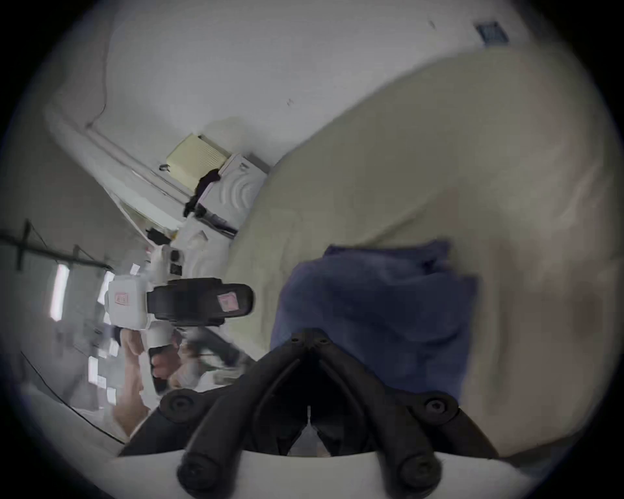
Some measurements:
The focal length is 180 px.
How far off is the spot at (196, 347) from the spot at (268, 160), in centimeters? Number only. 160.3
Depth estimate for the spot at (268, 160), please. Measure in centimeters. Number only. 146.4
What is the depth value of the spot at (254, 211), in centimeters? Number only. 96.7
Tell me which of the spot at (436, 193) and the spot at (249, 126) is more distant from the lens. spot at (249, 126)
Between the spot at (198, 308) and the spot at (436, 193), what's the distance, in centimeters? Number only. 29.0
Straight-line distance, the spot at (249, 126) to the spot at (254, 211), in centimeters? Number only. 79.0
